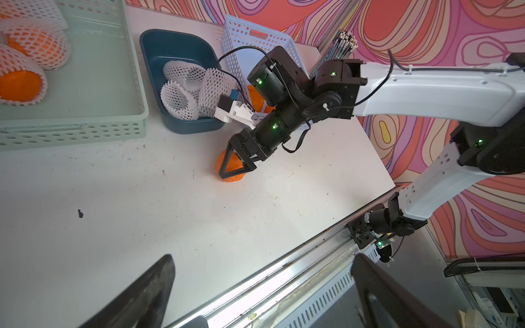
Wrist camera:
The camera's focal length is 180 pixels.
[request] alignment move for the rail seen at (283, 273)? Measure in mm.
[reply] Right: 44mm, down: 284mm
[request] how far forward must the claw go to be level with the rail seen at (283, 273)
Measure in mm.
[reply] Around 183mm
